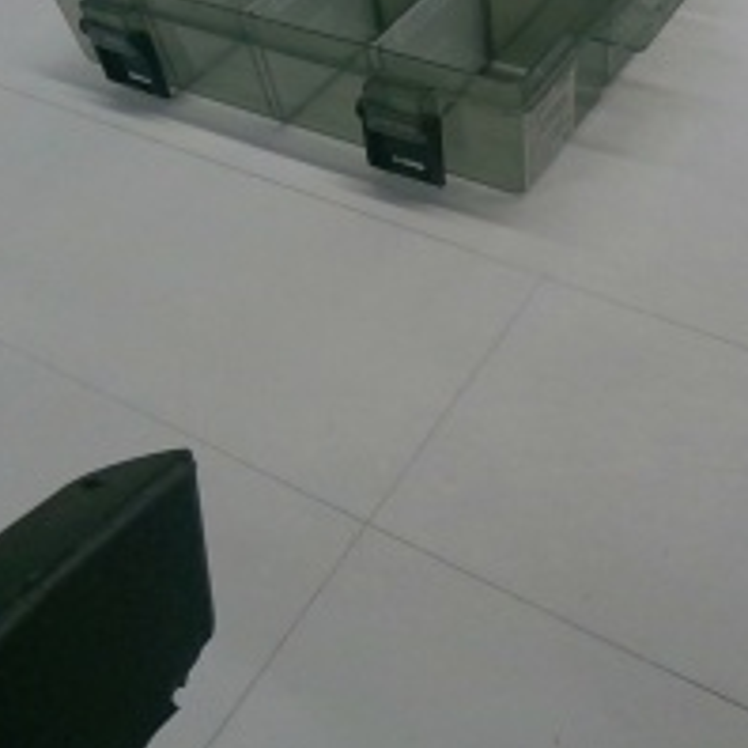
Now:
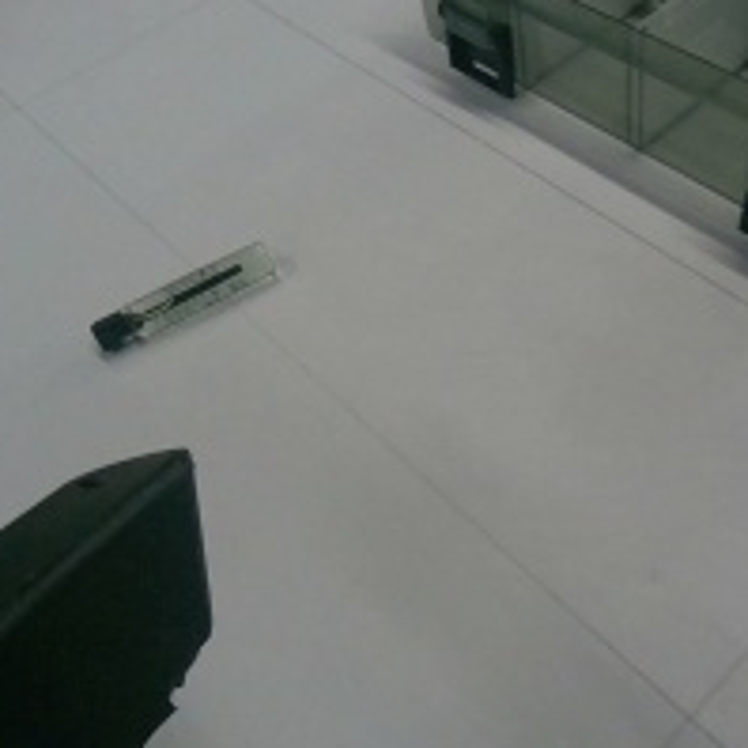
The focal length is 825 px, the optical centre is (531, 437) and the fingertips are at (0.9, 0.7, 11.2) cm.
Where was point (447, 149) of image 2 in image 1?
[114, 147]
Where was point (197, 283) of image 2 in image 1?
out of view
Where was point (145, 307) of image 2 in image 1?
out of view
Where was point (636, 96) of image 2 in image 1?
[265, 72]
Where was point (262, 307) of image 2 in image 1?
out of view
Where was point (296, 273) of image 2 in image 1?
out of view
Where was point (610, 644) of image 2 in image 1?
[296, 487]
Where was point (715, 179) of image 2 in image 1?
[349, 132]
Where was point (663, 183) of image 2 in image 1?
[308, 144]
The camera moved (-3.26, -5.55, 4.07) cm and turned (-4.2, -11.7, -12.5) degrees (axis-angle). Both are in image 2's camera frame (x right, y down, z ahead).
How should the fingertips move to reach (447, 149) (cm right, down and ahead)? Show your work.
Same point in image 1: (114, 147)
Lens distortion: small
Without the rotation = (114, 147) rotated by (4.2, 11.7, 12.5) degrees = (372, 37)
Shift in y = 37 − 149 = -112 px
Pixels from centre = 37 − 437 = -400 px
Depth = (focal length × move down − pixels from centre × move ahead) ÷ shift = (825 × (-5.55) − (-400) × 4.07) ÷ (-112) = (-4578.75 − (-1628)) ÷ (-112) = -2950.75 ÷ (-112) = 26.3 cm
Right of the camera = (x − centre x) × depth ÷ focal length = (447 − 531) × 26.3 ÷ 825 = -2.7 cm
Down from the camera = (y − centre y) × depth ÷ focal length = (149 − 437) × 26.3 ÷ 825 = -9.2 cm
From the fingertips = (right, down, depth) − fingertips = (-2.7, -9.2, 26.3) − (0.9, 0.7, 11.2) = (-3.6, -9.9, 15.1) cm
Would the fingertips close on that exact spot? no
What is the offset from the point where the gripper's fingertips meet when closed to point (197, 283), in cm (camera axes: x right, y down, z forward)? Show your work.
Same point in image 1: out of view, so can't triangulate
Depth by eye ≈ 23.0 cm
Right of the camera = (x − centre x) × depth ÷ focal length = (197 − 531) × 23.0 ÷ 825 = -9.3 cm
Down from the camera = (y − centre y) × depth ÷ focal length = (283 − 437) × 23.0 ÷ 825 = -4.3 cm
From the fingertips = (right, down, depth) − fingertips = (-9.3, -4.3, 23.0) − (0.9, 0.7, 11.2) = (-10.2, -5.0, 11.8) cm
Would the fingertips close on that exact spot? no
